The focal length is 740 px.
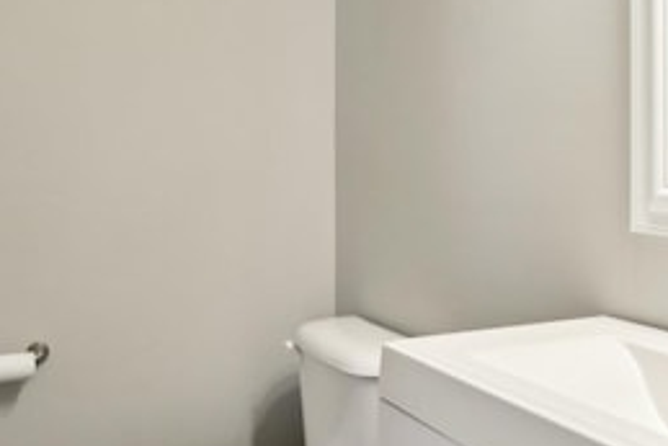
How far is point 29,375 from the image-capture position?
1.90 metres

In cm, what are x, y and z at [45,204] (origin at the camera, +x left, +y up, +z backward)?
(74, 6, -195)

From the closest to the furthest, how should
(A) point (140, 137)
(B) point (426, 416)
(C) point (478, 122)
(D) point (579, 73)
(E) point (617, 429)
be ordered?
1. (E) point (617, 429)
2. (B) point (426, 416)
3. (D) point (579, 73)
4. (C) point (478, 122)
5. (A) point (140, 137)

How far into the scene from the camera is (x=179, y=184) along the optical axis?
2.08 m

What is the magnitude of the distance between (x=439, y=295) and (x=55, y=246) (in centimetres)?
100

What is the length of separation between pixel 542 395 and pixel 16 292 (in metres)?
1.51

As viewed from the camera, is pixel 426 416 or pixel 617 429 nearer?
pixel 617 429

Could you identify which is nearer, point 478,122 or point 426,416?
point 426,416

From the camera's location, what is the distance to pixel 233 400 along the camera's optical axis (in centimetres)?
219

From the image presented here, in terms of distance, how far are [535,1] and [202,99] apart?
103 centimetres

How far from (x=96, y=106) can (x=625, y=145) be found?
4.49ft

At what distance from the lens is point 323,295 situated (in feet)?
7.45

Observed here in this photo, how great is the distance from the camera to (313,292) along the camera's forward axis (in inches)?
88.9

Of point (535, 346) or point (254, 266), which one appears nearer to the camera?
point (535, 346)

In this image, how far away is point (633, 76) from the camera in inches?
45.9

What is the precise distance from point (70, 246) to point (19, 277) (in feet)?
0.47

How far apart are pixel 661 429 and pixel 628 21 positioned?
2.10 ft

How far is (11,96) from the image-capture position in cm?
189

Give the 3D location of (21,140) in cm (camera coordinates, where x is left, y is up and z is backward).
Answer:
(79, 22, -191)

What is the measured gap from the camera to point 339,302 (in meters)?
2.26

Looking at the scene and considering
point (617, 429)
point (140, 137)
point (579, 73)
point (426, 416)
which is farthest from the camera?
point (140, 137)

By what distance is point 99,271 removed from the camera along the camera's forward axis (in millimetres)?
2013

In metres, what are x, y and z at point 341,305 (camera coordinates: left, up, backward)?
(-0.03, -0.24, -2.24)
